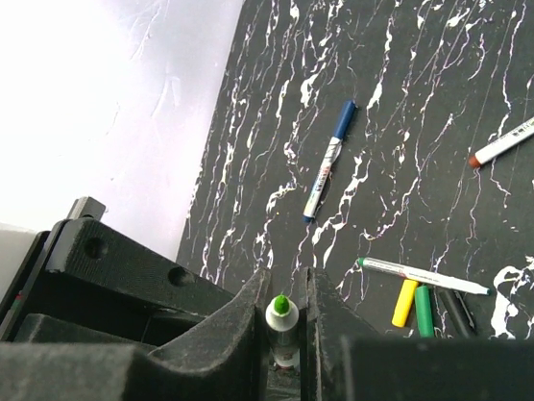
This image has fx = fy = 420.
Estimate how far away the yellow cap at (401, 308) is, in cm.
35.3
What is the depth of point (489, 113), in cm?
33.3
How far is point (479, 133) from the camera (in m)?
0.337
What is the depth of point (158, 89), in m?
0.695
